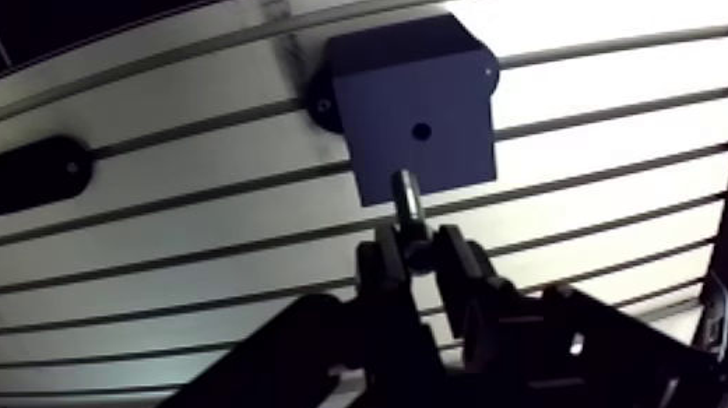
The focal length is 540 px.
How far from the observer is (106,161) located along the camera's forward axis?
33.5 centimetres

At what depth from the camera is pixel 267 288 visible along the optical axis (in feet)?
1.335

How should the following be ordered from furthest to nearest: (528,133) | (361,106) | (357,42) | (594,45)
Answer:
1. (528,133)
2. (594,45)
3. (357,42)
4. (361,106)

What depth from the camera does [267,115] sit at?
0.330 m

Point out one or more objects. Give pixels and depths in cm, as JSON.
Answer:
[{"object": "blue block", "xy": [415, 108], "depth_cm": 25.5}, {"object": "black fixture", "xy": [35, 173], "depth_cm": 32.0}]

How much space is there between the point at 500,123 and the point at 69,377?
46.7cm

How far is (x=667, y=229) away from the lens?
408 mm

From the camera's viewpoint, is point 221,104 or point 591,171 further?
point 591,171

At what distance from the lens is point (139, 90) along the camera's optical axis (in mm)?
309

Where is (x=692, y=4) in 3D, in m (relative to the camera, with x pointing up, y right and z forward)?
(0.133, 0.227, 0.298)

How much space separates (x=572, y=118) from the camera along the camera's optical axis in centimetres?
34.9

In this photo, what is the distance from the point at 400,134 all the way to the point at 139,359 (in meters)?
0.343

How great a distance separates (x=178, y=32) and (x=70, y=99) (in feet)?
0.294

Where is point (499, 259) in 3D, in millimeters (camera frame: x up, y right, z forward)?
(-43, 106, 409)

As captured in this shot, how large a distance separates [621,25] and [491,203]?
0.156m

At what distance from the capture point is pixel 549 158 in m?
0.360

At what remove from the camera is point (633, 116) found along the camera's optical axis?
346mm

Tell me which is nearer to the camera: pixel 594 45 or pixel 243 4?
pixel 243 4
